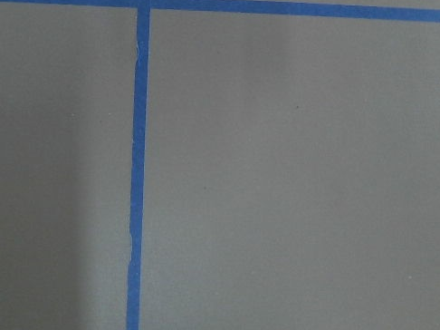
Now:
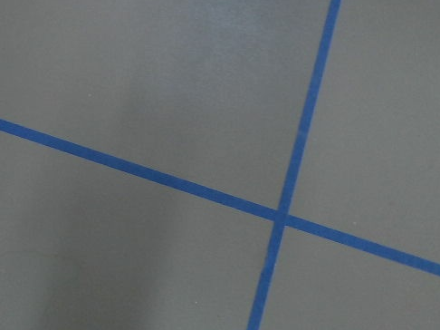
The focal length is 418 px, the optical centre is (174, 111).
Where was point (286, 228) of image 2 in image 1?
[152, 10]
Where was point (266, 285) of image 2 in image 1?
[145, 75]
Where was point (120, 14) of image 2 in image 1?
out of view
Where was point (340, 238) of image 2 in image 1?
[214, 6]
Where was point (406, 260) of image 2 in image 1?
[289, 10]
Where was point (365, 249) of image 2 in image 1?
[243, 10]
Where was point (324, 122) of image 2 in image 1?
out of view
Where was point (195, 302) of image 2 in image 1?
[73, 114]
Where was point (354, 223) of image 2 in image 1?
out of view
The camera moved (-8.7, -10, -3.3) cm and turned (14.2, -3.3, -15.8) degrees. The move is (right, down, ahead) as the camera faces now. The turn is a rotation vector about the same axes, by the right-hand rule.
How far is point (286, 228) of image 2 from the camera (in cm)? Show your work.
In image 1: (152, 10)
Lens distortion: small
Without the rotation = (152, 10) rotated by (-14.2, 3.3, 15.8) degrees = (190, 115)
Disparity in y = 115 - 228 = -113 px
Pixels from centre = 115 - 111 = 4 px
Depth = (focal length * move down - pixels from centre * move ahead) / disparity = (418 * (-10) - 4 * (-3.3)) / (-113) = (-4180 - (-13.2)) / (-113) = -4166.8 / (-113) = 36.9 cm
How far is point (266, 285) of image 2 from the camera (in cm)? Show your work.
In image 1: (145, 75)
Lens distortion: small
Without the rotation = (145, 75) rotated by (-14.2, 3.3, 15.8) degrees = (165, 175)
Disparity in y = 175 - 285 = -110 px
Pixels from centre = 175 - 111 = 64 px
Depth = (focal length * move down - pixels from centre * move ahead) / disparity = (418 * (-10) - 64 * (-3.3)) / (-110) = (-4180 - (-211.2)) / (-110) = -3968.8 / (-110) = 36.1 cm
